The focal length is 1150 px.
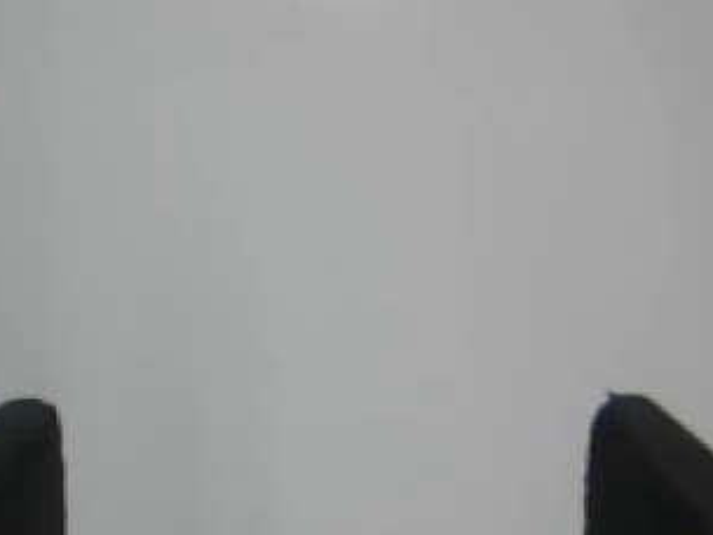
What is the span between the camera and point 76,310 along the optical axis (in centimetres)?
40.2

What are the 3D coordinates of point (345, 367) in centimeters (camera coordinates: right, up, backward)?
(-0.4, -3.4, -39.9)

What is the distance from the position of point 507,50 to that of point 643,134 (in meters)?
0.067

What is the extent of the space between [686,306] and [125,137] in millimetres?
220

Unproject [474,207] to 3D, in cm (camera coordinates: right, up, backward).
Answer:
(4.5, 2.3, -44.1)

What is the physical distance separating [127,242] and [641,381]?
188 millimetres

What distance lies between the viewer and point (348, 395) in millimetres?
393

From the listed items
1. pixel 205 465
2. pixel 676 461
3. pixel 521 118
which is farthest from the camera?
pixel 521 118

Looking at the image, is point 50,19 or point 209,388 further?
point 50,19

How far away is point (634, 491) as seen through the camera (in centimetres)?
10.7

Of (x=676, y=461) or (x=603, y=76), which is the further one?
(x=603, y=76)

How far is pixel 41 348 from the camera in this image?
1.289ft

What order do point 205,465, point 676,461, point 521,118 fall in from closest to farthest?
point 676,461 < point 205,465 < point 521,118

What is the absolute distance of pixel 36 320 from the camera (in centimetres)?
39.9

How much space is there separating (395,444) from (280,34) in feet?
0.628

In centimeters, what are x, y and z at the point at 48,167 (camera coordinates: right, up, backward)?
(-11.8, 3.8, -43.5)

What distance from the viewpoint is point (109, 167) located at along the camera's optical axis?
1.435 feet

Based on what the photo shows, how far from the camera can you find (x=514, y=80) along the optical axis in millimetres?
479

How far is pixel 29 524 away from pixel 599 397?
315 millimetres

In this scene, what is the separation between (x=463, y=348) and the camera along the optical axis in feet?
1.334

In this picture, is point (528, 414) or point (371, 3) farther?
point (371, 3)

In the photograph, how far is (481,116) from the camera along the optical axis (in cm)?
46.7

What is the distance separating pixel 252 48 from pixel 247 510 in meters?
0.201
